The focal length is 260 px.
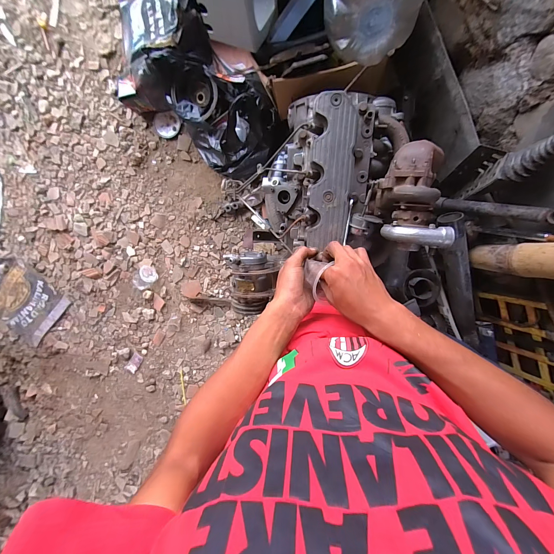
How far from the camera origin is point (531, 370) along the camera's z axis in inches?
37.12

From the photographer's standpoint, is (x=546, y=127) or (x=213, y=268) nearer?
(x=546, y=127)

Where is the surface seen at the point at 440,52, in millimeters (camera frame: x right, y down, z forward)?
(555, -759, 890)

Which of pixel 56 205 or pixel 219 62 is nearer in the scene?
pixel 219 62

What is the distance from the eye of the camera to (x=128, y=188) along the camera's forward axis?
4.499 feet

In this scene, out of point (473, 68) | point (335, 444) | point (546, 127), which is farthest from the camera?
point (473, 68)

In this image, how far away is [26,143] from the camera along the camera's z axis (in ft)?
4.523

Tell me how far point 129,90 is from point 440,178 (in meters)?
1.363

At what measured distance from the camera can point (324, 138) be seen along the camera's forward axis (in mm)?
644

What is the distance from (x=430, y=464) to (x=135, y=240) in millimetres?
1530

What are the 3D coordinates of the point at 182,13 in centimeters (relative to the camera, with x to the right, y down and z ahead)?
(-36.3, -100.8, 100.7)

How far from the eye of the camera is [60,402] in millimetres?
1564

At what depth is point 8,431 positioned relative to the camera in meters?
1.601

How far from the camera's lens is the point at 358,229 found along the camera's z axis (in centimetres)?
69.5

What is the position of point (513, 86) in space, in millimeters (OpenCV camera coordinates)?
(666, -537, 740)

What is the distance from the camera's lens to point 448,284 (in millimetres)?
990

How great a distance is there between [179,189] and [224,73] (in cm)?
55.4

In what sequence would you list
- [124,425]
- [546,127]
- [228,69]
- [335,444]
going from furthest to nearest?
[124,425] → [228,69] → [546,127] → [335,444]

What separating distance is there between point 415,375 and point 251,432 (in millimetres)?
213

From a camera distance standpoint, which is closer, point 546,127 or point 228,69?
point 546,127

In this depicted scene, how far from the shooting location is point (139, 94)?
1172mm

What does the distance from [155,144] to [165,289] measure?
74.3cm

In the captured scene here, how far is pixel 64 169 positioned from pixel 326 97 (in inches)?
57.47
